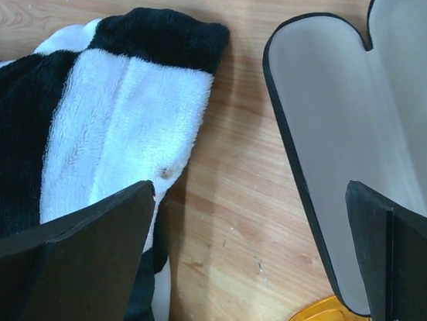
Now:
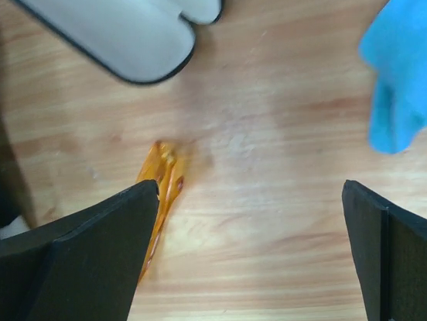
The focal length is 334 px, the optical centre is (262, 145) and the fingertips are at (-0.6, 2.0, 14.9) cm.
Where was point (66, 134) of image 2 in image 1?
[249, 220]
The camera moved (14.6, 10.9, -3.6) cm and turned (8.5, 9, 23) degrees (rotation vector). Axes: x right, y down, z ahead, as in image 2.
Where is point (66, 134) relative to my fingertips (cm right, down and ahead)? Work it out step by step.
Match in image 1: (249, 220)
Lens distortion: small
Without the rotation = (249, 220) rotated by (-8.5, -9, -23) degrees = (238, 284)
Disparity in x = 238 - 66 = 172 px
Pixels from centre = 238 - 262 = -24 px
Depth = (focal length * move right - pixels from centre * move ahead) / disparity = (334 * 14.6 - (-24) * (-3.6)) / 172 = (4876.4 - 86.4) / 172 = 4790 / 172 = 27.8 cm
Right of the camera ~ -16.5 cm
Down from the camera ~ -0.9 cm
Offset = (right, down, depth) - fingertips = (-16.5, -0.9, 27.8) - (-0.6, 2.0, 14.9) = (-15.9, -2.9, 12.9) cm
Would closing now pinch that exact spot? no
